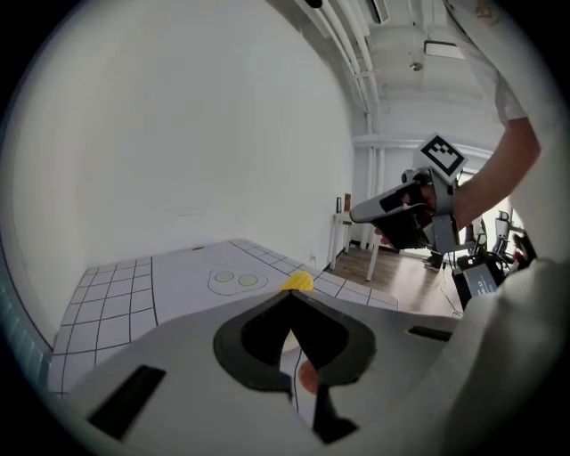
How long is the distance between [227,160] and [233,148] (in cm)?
6.3

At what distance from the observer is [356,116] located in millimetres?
1954

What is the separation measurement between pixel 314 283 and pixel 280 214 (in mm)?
535

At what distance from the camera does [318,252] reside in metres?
1.311

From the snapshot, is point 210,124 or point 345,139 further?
point 345,139

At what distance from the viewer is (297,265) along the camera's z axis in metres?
0.390

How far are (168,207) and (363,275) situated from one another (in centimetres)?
195.1

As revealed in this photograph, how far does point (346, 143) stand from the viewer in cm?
163.7

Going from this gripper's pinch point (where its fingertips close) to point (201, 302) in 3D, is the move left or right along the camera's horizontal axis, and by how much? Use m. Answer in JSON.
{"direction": "left", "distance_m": 0.165}

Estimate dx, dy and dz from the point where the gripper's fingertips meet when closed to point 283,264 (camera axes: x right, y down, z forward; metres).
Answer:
(-0.016, 0.059, 0.283)

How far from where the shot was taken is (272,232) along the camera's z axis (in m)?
0.751

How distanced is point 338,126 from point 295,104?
38.61 inches

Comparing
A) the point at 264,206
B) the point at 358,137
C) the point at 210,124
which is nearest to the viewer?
the point at 210,124

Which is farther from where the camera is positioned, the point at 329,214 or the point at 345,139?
the point at 345,139

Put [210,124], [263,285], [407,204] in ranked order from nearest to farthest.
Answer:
[407,204] → [263,285] → [210,124]

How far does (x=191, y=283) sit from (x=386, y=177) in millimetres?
2881

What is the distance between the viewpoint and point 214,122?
0.394 metres

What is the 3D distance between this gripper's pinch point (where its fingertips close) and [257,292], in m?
0.185

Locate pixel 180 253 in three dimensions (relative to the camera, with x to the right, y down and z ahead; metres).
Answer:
(-0.349, 0.089, 0.372)

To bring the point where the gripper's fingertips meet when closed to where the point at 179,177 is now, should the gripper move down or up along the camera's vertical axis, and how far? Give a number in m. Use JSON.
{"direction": "up", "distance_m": 0.213}

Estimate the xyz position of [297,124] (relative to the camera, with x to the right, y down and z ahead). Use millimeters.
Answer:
(71, -679, 765)

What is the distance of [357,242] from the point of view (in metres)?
2.520

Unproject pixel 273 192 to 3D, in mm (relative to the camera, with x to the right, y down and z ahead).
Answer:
(-67, -182, 711)

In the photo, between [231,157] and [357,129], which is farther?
[357,129]

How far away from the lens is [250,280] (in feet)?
0.973

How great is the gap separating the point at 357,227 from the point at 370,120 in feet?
6.836

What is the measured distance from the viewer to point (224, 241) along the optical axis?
1.723 ft
